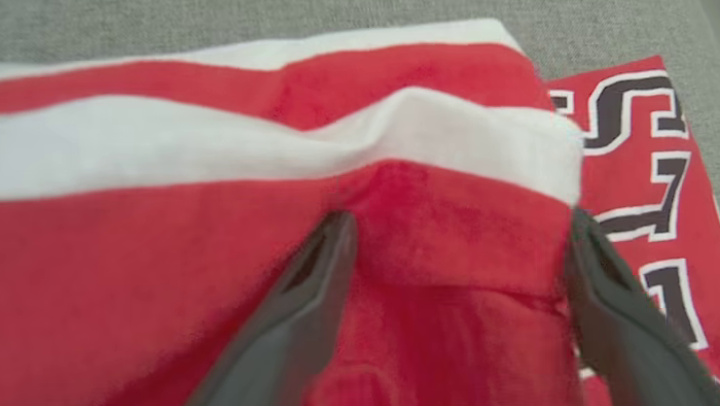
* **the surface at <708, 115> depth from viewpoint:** 17 centimeters
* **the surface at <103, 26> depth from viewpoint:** 16 centimeters
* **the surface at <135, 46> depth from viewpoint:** 16 centimeters
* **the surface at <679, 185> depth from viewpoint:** 15 centimeters
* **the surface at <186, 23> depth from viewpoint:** 16 centimeters
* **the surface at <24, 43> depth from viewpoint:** 15 centimeters
